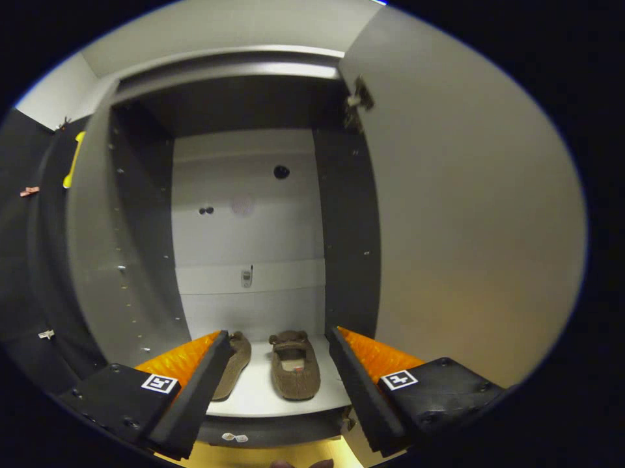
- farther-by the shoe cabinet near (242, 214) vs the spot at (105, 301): 11.2 in.
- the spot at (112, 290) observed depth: 6.6 in.
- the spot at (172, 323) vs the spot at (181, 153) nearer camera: The spot at (172, 323).
